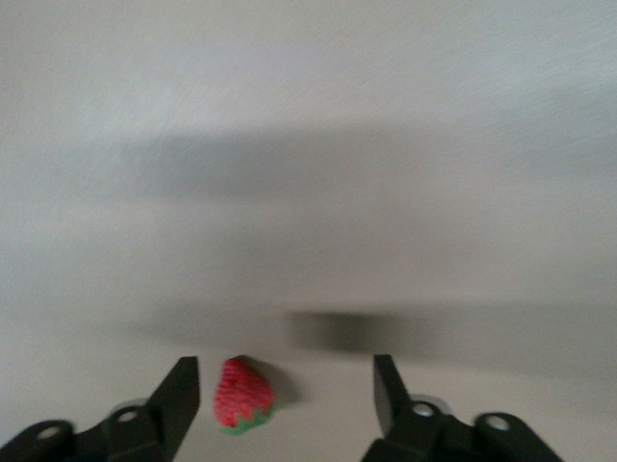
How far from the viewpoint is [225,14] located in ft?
0.50

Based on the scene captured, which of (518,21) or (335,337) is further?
(335,337)

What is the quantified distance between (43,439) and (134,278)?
112 mm

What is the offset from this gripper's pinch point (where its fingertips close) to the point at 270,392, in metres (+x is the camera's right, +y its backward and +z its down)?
(-0.011, -0.035, 0.026)

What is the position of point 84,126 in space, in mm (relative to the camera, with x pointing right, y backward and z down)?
(-112, -182, -52)

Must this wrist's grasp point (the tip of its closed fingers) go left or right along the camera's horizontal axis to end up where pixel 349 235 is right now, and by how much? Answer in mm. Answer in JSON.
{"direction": "right", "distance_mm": 28}

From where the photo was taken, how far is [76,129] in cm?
18.3

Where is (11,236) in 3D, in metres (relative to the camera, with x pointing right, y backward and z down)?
(-0.174, -0.215, 0.002)

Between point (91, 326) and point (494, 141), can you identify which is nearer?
point (494, 141)

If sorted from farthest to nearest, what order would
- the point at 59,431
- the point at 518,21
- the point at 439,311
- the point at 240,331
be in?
the point at 240,331 > the point at 439,311 > the point at 518,21 > the point at 59,431

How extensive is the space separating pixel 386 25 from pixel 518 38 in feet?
0.15

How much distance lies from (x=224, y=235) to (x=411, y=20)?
0.397ft

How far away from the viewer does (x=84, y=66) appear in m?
0.17

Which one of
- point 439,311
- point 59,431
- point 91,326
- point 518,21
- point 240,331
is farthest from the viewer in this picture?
point 91,326

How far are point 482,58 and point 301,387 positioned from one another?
172mm

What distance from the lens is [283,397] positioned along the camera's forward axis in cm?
20.1

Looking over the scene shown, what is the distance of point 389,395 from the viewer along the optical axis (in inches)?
4.71

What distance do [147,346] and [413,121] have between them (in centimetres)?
18.6

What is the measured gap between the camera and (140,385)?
22.5 cm

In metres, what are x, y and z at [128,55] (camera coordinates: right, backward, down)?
(-0.082, -0.166, -0.080)

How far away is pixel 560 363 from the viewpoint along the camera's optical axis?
16.1 centimetres

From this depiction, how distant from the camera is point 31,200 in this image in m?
0.20

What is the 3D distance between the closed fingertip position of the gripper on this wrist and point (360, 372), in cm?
4.3

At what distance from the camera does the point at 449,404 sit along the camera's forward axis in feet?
0.58

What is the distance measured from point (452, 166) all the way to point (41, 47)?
195 millimetres

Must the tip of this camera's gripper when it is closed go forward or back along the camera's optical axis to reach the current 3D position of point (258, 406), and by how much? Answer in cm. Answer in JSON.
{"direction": "forward", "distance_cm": 2.9}

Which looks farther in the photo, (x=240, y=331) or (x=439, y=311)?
(x=240, y=331)
